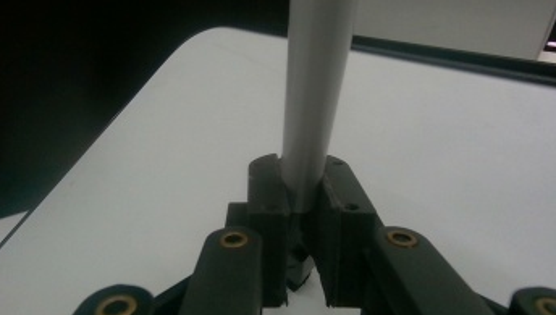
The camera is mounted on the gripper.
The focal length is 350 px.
Can you estimate how far the white marker at (315, 75) is from pixel (134, 123)? Use cm. It comes to 18.3 cm.
Can you estimate how far pixel (330, 60) is from pixel (238, 278)? Use cm. It comes to 4.3 cm.
Can you estimate how far pixel (516, 16) is from pixel (345, 154)? Use cm. It comes to 154.1 cm.
Can you estimate how far pixel (18, 159) is from pixel (125, 37)? Use cm. It comes to 15.7 cm.
the depth at the white marker at (315, 75)? Use cm. The camera is 6.9 cm from the white marker at (315, 75).
what is distance of pixel (125, 37) to the camera
Use cm. I'd estimate 33.3 cm.
Distance of pixel (238, 278) from camera < 10 cm? Return a boolean. true
